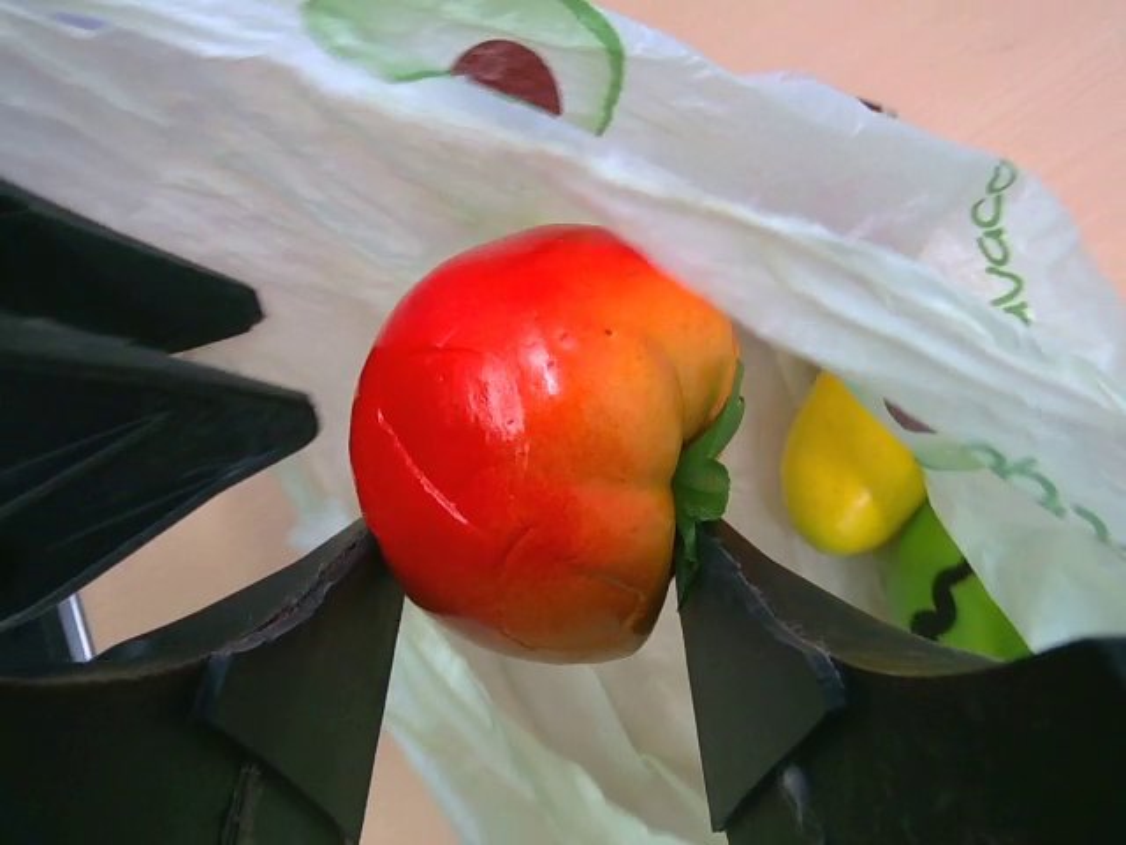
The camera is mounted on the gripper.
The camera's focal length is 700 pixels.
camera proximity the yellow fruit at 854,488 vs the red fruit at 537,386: the red fruit
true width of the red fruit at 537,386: 5.4 centimeters
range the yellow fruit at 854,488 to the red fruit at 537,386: 14.6 centimeters
